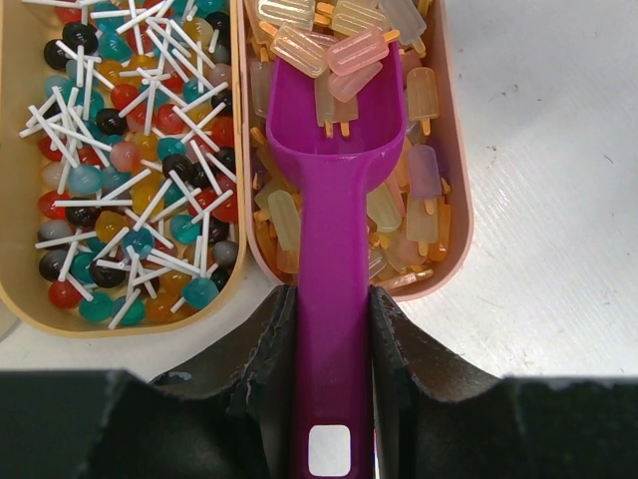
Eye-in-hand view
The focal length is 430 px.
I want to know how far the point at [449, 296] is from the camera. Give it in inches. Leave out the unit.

9.1

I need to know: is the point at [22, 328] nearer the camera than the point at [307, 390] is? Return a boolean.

False

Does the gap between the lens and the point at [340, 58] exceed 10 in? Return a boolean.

False

